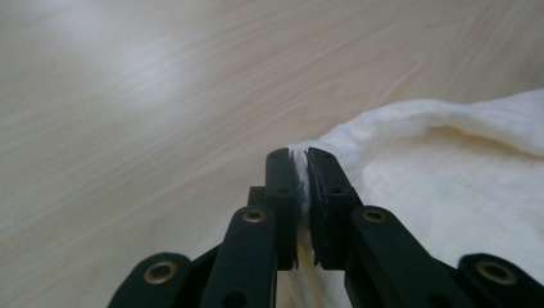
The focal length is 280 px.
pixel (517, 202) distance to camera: 6.6 inches
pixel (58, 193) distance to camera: 5.9 inches
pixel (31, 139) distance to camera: 6.7 inches
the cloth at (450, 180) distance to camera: 6.8 inches
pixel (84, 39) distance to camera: 9.2 inches
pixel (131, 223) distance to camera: 5.7 inches
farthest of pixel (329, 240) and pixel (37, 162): pixel (37, 162)
